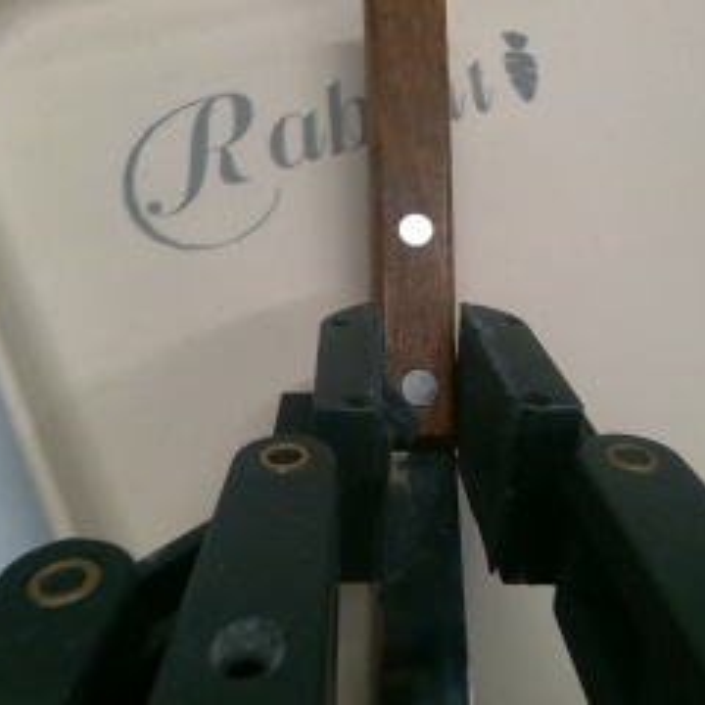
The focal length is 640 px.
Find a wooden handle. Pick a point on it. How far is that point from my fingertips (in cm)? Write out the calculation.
Where the fingertips would meet: at (409, 364), depth ≈ 11.2 cm
Wooden handle: at (400, 77), depth ≈ 10.3 cm
Ahead = object depth - fingertip depth = 10.3 - 11.2 = -0.9 cm
Right of the fingertips ≈ -0.2 cm
Down from the fingertips ≈ -4.7 cm
Distance = √(ahead² + right² + down²) = √((-0.9)² + (-0.2)² + (-4.7)²) = 4.8 cm
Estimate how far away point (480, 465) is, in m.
0.09
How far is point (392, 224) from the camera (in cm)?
9.8
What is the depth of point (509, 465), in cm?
7.6
